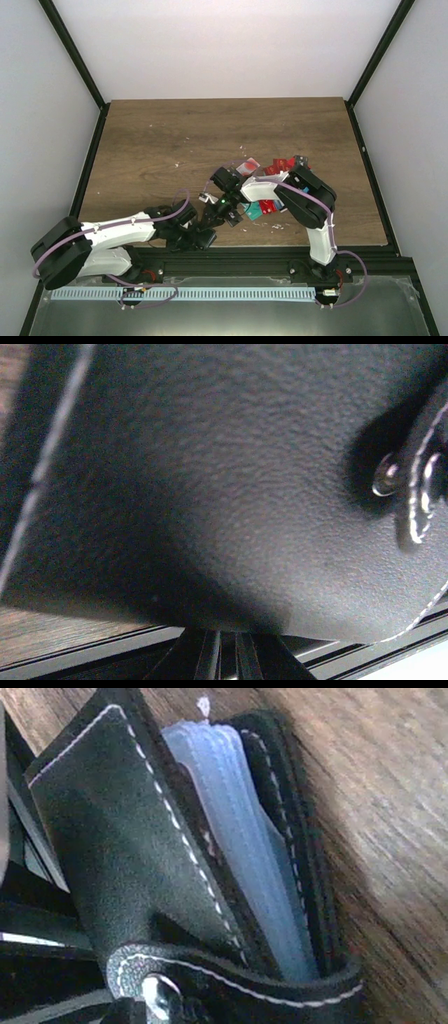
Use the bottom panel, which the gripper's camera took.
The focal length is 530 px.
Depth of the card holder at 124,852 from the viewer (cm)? ~9.4 cm.
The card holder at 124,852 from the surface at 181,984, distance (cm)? ~2.5 cm.
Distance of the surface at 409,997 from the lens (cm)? ~8.4 cm.
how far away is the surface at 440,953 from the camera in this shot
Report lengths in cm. ~7.6 cm.
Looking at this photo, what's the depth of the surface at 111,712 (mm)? ~81 mm.
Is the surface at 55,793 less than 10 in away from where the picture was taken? Yep.
